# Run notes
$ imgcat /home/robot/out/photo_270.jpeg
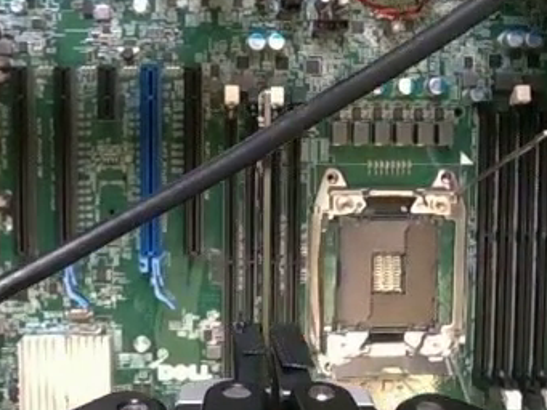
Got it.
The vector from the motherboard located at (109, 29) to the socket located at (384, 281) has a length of 18 centimeters.
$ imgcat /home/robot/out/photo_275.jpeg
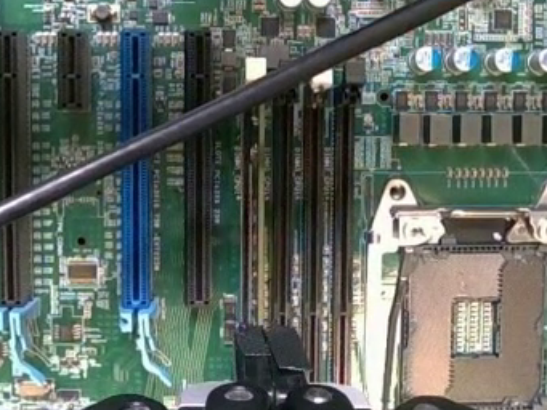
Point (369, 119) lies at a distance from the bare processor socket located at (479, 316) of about 8 centimeters.
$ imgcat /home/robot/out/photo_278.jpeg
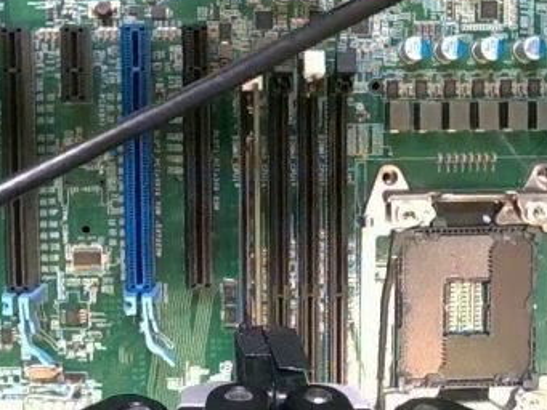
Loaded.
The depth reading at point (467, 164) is 23 centimeters.
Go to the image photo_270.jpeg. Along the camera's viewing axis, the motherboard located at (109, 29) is 30 centimeters out.
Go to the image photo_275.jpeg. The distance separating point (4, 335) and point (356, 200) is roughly 13 centimeters.
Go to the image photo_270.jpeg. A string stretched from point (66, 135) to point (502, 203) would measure 21 centimeters.
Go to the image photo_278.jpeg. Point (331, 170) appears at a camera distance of 22 centimeters.
